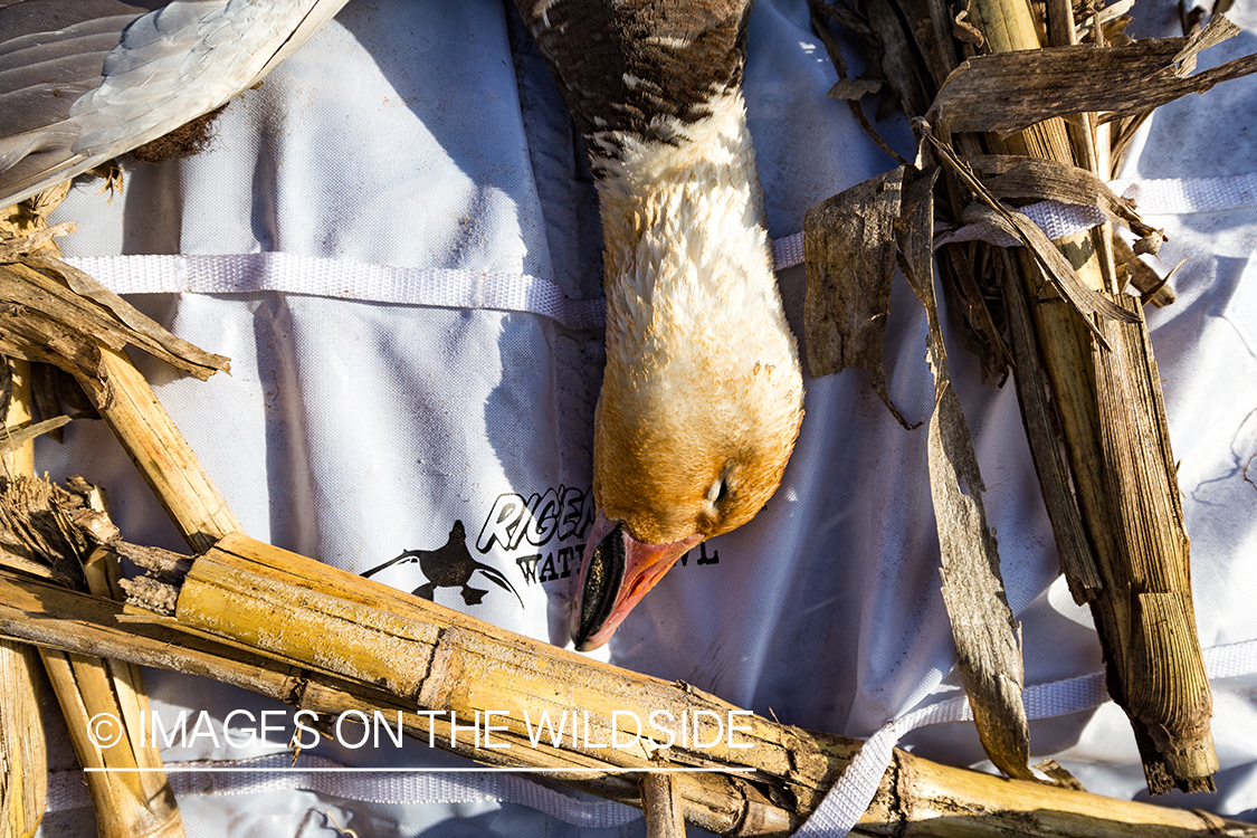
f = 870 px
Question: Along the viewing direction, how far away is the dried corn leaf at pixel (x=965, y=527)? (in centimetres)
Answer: 29.3 centimetres

